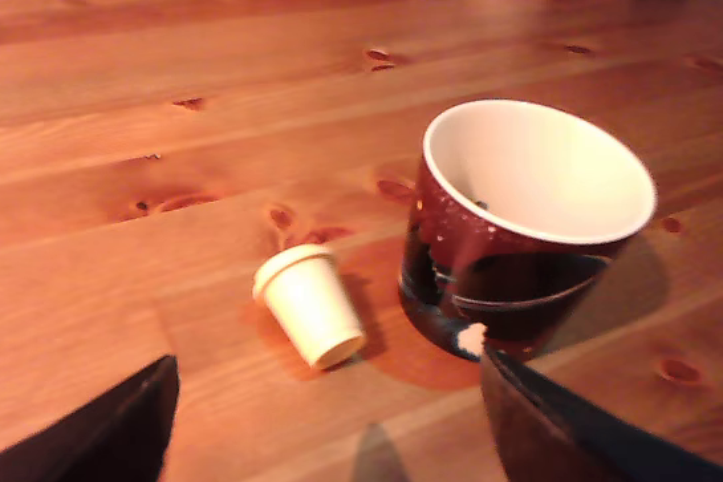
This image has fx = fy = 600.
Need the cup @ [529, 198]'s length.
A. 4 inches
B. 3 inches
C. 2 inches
A. 4 inches

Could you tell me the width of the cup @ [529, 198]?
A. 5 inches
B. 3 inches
B. 3 inches

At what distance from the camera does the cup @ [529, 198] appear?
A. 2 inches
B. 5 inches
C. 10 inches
C. 10 inches

